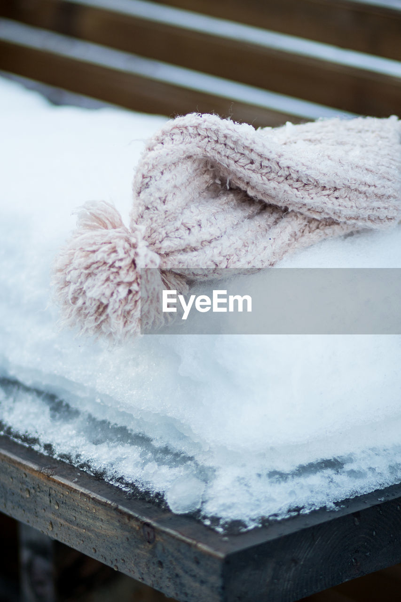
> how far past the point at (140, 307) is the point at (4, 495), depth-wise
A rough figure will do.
Roughly 9 cm farther from the camera.
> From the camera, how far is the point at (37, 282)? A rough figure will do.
The camera is 66 cm from the point at (37, 282).
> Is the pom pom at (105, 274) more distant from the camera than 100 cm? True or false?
False
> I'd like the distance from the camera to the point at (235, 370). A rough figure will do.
The camera is 54 cm from the point at (235, 370).
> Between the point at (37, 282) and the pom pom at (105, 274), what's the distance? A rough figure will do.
About 16 cm apart.
